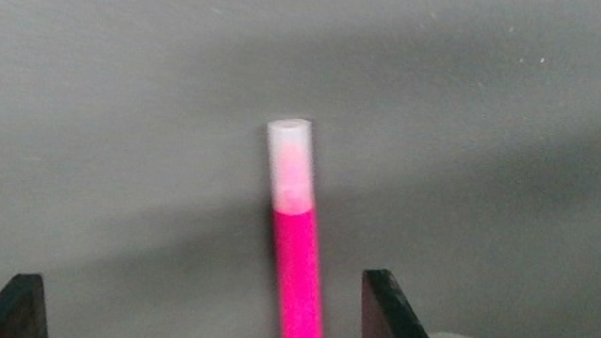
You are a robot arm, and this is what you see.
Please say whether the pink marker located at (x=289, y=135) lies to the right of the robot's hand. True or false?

True.

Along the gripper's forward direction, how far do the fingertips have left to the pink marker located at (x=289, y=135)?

The pink marker located at (x=289, y=135) is 2.6 inches ahead.

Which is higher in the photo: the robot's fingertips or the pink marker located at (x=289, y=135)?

The pink marker located at (x=289, y=135) is higher in the photo.

